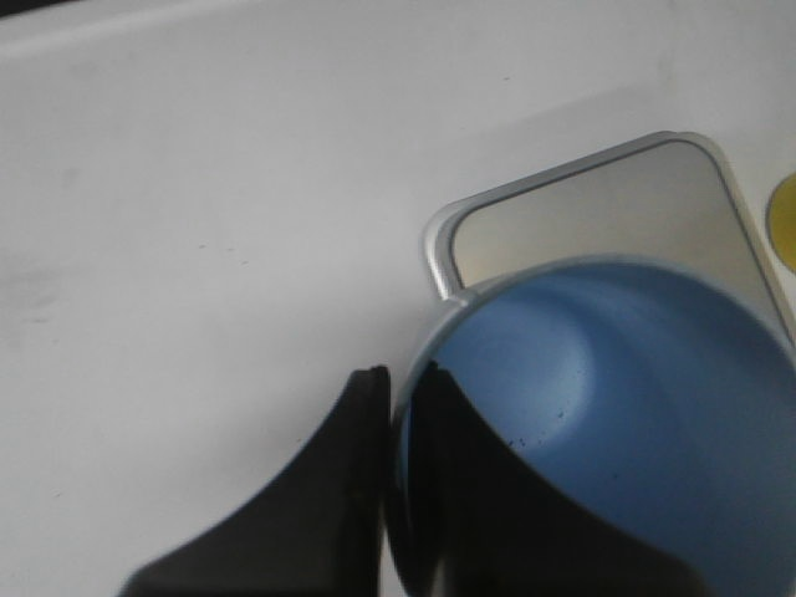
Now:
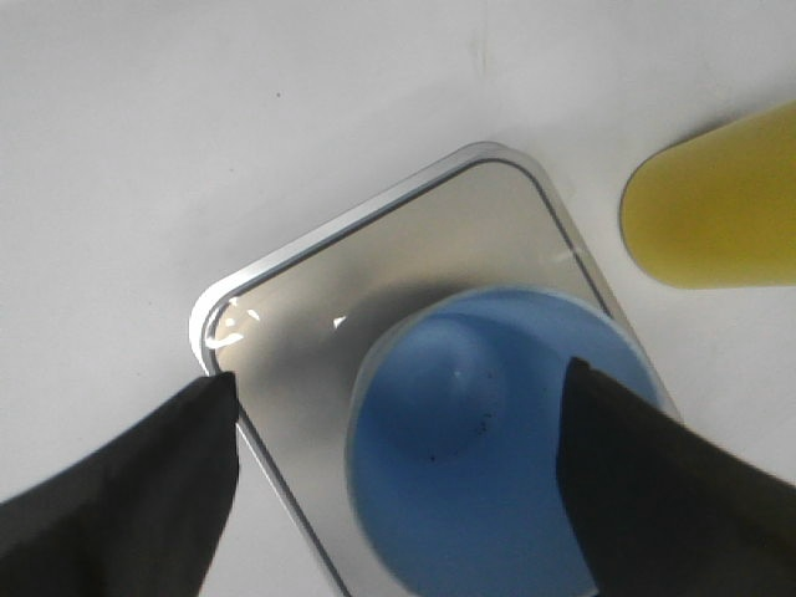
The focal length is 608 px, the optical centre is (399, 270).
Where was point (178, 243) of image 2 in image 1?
[418, 176]
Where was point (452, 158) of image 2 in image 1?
[647, 140]
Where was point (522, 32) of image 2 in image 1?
[703, 62]
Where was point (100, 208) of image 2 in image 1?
[366, 140]
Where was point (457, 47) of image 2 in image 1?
[650, 65]
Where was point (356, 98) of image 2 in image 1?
[567, 91]
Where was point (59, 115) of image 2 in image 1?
[350, 68]
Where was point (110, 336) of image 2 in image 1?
[357, 236]
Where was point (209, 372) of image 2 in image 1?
[446, 263]
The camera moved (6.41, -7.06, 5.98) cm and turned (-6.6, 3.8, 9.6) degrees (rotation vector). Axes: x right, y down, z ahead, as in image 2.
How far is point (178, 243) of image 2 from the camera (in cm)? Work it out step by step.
Same point in image 1: (418, 176)
Lens distortion: small
With the camera's turn undone = (418, 176) rotated by (6.6, -3.8, -9.6) degrees = (355, 104)
Disparity in x = 355 - 178 = 177 px
Pixels from centre = 355 - 399 = -44 px
Depth = (focal length * move right - pixels from centre * move ahead) / disparity = (608 * 6.41 - (-44) * 5.98) / 177 = (3897.28 - (-263.12)) / 177 = 4160.4 / 177 = 23.5 cm
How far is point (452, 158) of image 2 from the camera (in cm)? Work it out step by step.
Same point in image 1: (647, 140)
Lens distortion: small
With the camera's turn undone = (647, 140) rotated by (6.6, -3.8, -9.6) degrees = (578, 32)
Disparity in x = 578 - 452 = 126 px
Pixels from centre = 578 - 399 = 179 px
Depth = (focal length * move right - pixels from centre * move ahead) / disparity = (608 * 6.41 - 179 * 5.98) / 126 = (3897.28 - 1070.42) / 126 = 2826.86 / 126 = 22.4 cm
